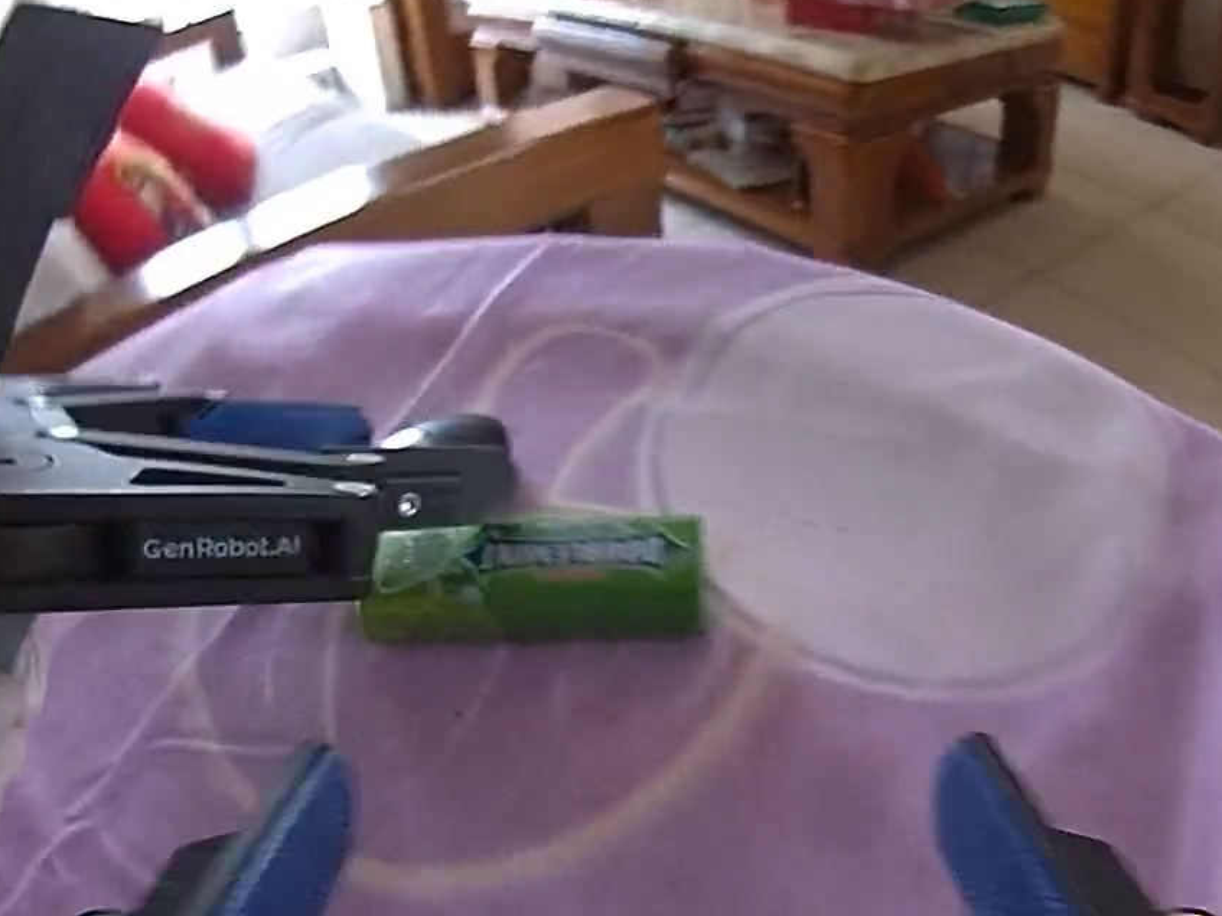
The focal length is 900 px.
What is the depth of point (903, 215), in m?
1.741
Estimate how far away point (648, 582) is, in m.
0.205
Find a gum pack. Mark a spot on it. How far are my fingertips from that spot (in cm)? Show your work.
Where the fingertips would meet: at (637, 780), depth ≈ 12.9 cm
Gum pack: at (537, 577), depth ≈ 20.7 cm
Ahead = object depth - fingertip depth = 20.7 - 12.9 = 7.8 cm
Right of the fingertips ≈ -2.3 cm
Down from the fingertips ≈ -2.6 cm
Straight-line distance = sqrt(ahead^2 + right^2 + down^2) = sqrt(7.8^2 + (-2.3)^2 + (-2.6)^2) = 8.5 cm
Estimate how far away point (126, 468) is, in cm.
14.1
